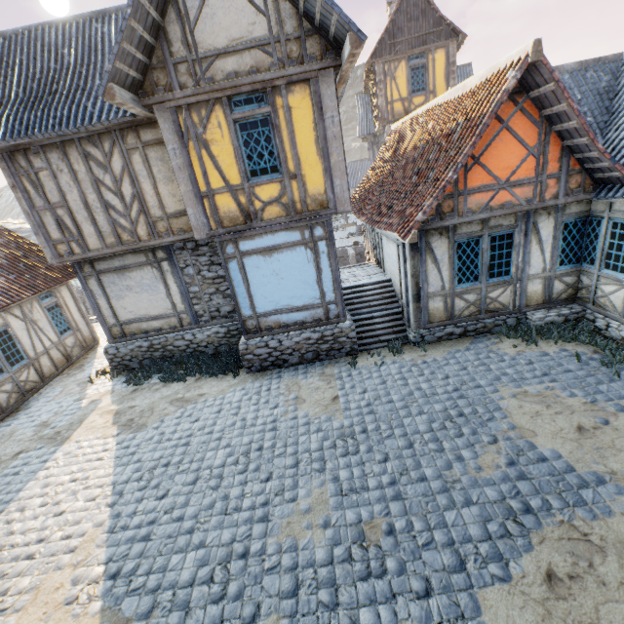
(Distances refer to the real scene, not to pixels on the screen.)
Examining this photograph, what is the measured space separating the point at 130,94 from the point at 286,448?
795 cm

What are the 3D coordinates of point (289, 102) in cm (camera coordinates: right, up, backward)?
(-51, 469, -699)

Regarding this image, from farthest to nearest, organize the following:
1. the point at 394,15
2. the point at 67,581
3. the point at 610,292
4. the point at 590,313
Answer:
the point at 394,15
the point at 590,313
the point at 610,292
the point at 67,581

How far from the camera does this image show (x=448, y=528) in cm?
447

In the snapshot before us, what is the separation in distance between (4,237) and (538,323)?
1915cm

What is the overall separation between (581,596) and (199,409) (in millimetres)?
7577

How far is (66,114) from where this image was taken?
746 cm

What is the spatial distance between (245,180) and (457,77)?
21.5m

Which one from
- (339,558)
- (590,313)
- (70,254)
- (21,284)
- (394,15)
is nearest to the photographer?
(339,558)

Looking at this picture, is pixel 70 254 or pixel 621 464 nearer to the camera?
pixel 621 464

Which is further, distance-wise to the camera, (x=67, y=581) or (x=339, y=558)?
(x=67, y=581)

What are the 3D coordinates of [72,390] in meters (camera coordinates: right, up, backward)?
(-7.89, -2.59, -10.28)

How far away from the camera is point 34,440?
8.17 meters

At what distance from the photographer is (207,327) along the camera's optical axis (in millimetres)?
10547

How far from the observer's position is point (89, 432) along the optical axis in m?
8.05

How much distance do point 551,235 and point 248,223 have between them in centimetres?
781

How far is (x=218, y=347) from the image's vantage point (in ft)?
35.1

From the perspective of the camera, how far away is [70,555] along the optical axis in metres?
5.12

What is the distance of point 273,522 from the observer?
5.02m

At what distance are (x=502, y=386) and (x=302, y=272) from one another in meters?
5.43

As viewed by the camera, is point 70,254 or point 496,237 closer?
point 496,237

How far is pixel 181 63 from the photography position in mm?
6617

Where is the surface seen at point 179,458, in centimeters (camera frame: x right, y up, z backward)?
(-281, -313, -664)
